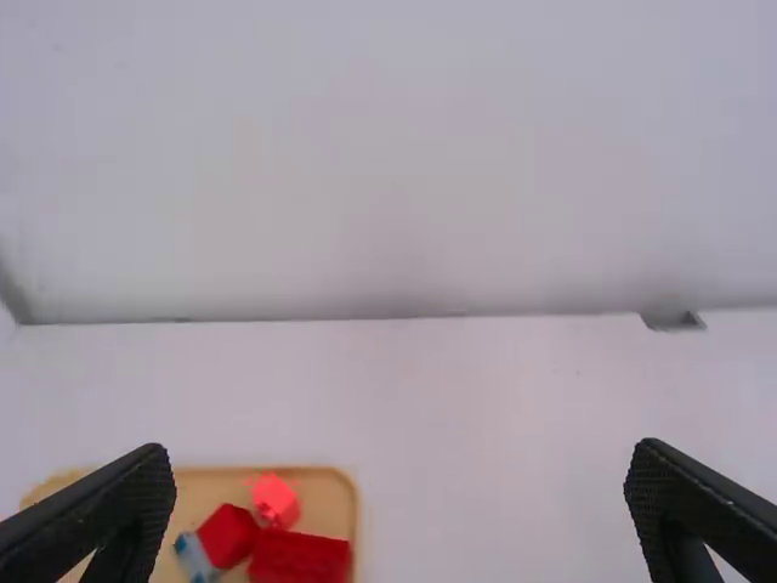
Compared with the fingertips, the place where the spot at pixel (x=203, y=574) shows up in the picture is lower.
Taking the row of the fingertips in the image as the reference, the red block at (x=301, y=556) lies below it.
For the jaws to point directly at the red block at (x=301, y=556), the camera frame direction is down.
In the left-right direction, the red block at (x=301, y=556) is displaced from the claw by 6.7 cm to the left.
